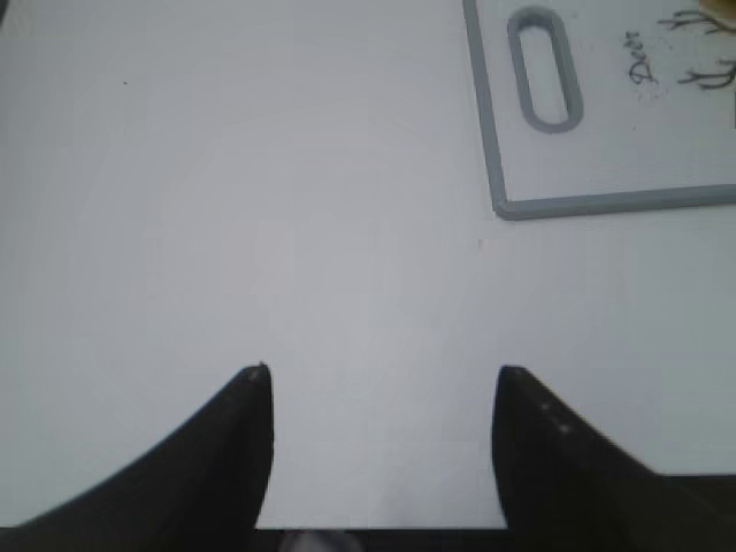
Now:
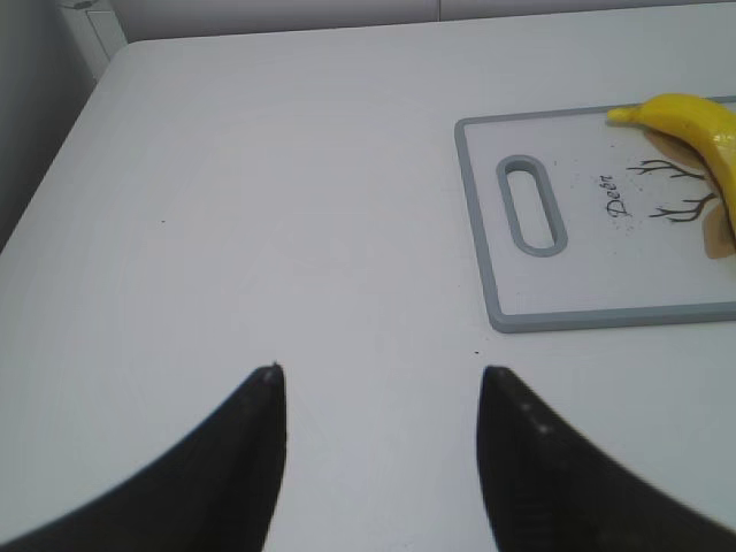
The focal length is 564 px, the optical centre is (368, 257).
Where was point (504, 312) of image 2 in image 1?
[509, 198]
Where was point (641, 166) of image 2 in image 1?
[673, 18]
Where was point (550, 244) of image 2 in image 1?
[563, 118]
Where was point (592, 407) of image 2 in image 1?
[598, 300]
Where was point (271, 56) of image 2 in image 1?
out of view
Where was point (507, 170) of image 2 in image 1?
[520, 26]
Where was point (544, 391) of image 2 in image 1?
[548, 283]
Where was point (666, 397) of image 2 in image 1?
[676, 288]
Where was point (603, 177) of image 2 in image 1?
[628, 34]
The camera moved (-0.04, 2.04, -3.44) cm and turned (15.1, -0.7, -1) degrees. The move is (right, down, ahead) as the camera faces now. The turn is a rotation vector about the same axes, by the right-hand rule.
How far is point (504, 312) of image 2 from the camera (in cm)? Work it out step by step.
Same point in image 1: (509, 198)
Lens distortion: small
Corrected for the turn = (509, 198) rotated by (-15.1, 0.7, 1) degrees = (517, 350)
Parallax in y = 350 - 312 = 38 px
Pixels from centre = 350 - 257 = 93 px
Depth = (focal length * move down - pixels from centre * move ahead) / parallax = (564 * 2.04 - 93 * (-3.44)) / 38 = (1150.56 - (-319.92)) / 38 = 1470.48 / 38 = 38.7 cm
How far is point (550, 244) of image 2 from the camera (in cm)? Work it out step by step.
Same point in image 1: (563, 118)
Lens distortion: small
Corrected for the turn = (563, 118) rotated by (-15.1, 0.7, 1) degrees = (566, 272)
Parallax in y = 272 - 244 = 28 px
Pixels from centre = 272 - 257 = 15 px
Depth = (focal length * move down - pixels from centre * move ahead) / parallax = (564 * 2.04 - 15 * (-3.44)) / 28 = (1150.56 - (-51.6)) / 28 = 1202.16 / 28 = 42.9 cm
